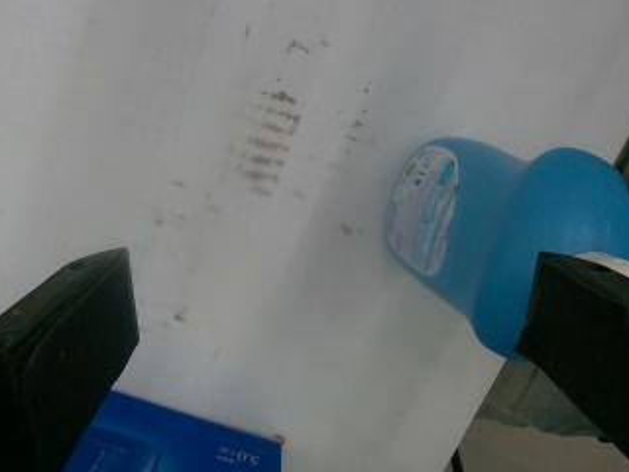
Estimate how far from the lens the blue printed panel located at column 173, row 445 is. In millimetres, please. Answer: 308 mm.
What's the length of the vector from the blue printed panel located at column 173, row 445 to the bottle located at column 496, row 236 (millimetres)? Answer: 271 mm.
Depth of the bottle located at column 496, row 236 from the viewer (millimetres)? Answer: 167 mm.
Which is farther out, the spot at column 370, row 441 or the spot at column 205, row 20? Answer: The spot at column 370, row 441.
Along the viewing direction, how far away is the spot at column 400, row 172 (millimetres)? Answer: 309 mm.
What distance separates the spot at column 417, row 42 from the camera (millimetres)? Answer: 289 mm.
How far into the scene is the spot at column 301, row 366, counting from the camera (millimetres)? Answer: 341 mm.
